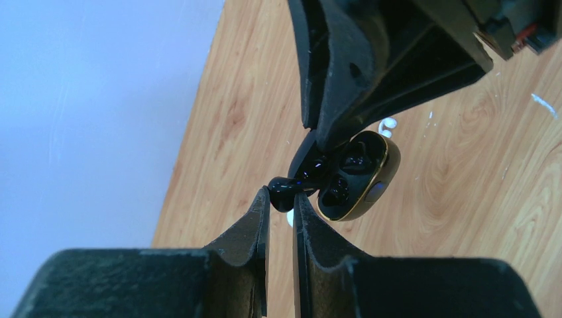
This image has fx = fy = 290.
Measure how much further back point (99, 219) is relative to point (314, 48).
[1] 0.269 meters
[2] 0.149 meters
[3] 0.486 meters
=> 3
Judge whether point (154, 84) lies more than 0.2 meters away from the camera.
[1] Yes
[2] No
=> 1
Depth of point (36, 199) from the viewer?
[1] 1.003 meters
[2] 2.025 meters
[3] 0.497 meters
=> 3
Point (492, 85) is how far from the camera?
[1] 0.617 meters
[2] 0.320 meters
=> 2
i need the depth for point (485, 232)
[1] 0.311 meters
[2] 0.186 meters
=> 1
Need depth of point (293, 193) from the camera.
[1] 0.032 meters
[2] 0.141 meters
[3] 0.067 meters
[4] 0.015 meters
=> 2
